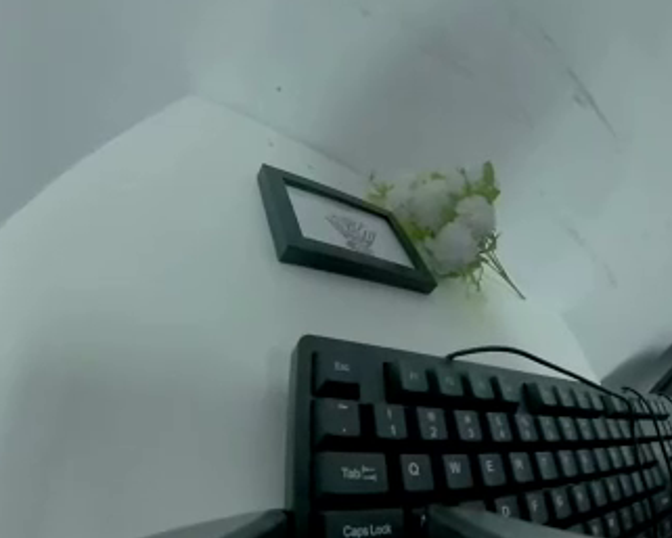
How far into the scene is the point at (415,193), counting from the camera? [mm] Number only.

360

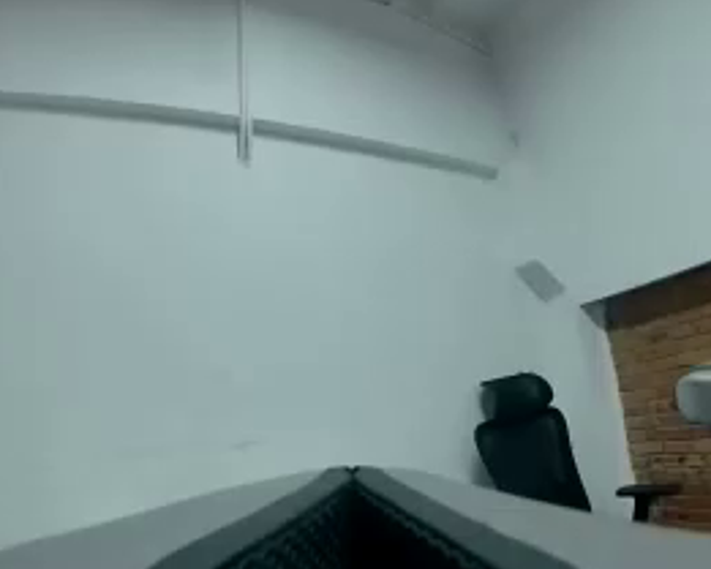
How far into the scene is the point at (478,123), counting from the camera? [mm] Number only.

1987

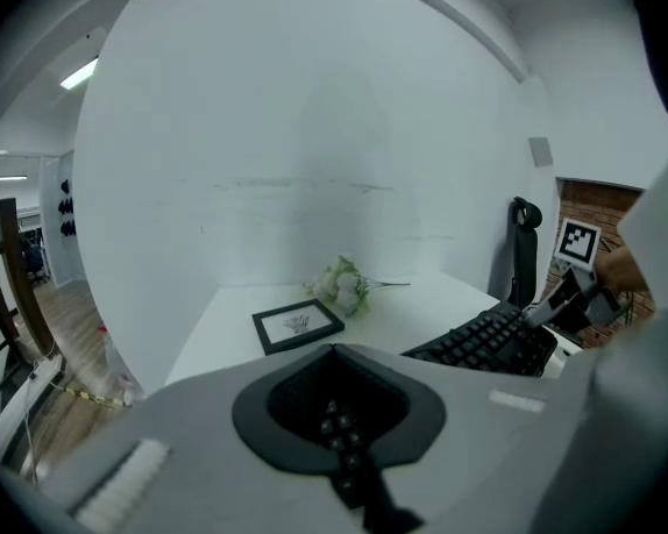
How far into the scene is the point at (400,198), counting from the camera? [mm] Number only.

520

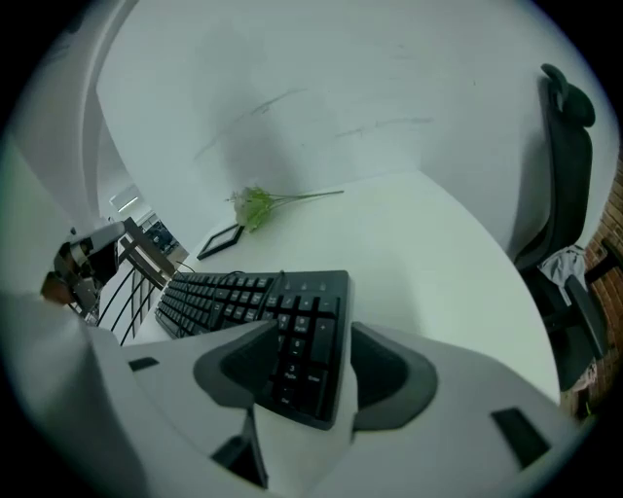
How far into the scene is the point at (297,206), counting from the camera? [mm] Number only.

396

